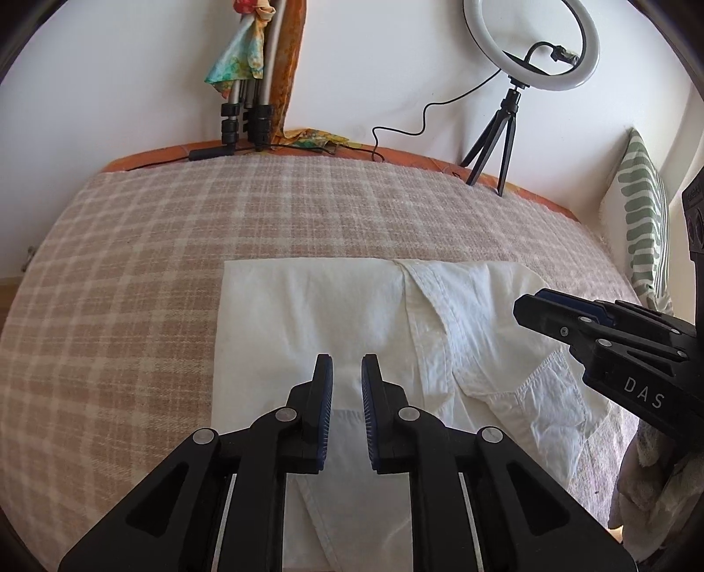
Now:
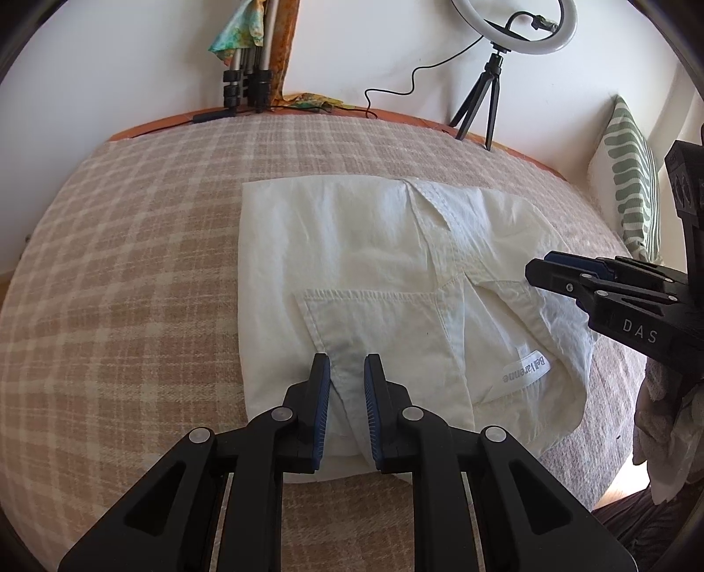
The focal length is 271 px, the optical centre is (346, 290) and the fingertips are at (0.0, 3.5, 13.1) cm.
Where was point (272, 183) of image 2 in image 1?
[254, 268]
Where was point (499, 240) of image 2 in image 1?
[502, 330]
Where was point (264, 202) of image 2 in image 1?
[244, 291]
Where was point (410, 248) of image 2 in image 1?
[396, 367]
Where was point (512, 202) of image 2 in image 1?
[521, 279]
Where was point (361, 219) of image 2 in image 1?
[346, 327]
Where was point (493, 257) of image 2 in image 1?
[492, 356]
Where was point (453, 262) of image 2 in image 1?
[444, 374]
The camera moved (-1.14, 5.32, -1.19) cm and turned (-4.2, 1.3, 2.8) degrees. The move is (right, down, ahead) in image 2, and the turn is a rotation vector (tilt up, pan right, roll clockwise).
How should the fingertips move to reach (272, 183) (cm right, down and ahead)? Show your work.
In image 1: (254, 268)
Lens distortion: too large to triangulate
Depth ≈ 17.6 cm
Right of the camera ≈ -5.2 cm
Down from the camera ≈ -7.6 cm
Offset = (right, down, depth) − fingertips = (-5.2, -7.6, 17.6) − (0.0, 3.5, 13.1) = (-5.2, -11.1, 4.5) cm
Would the fingertips close on that exact spot? no
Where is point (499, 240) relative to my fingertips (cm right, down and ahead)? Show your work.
In image 1: (502, 330)
Lens distortion: too large to triangulate
Depth ≈ 18.6 cm
Right of the camera ≈ 12.1 cm
Down from the camera ≈ -4.0 cm
Offset = (right, down, depth) − fingertips = (12.1, -4.0, 18.6) − (0.0, 3.5, 13.1) = (12.1, -7.5, 5.5) cm
Would the fingertips close on that exact spot? no
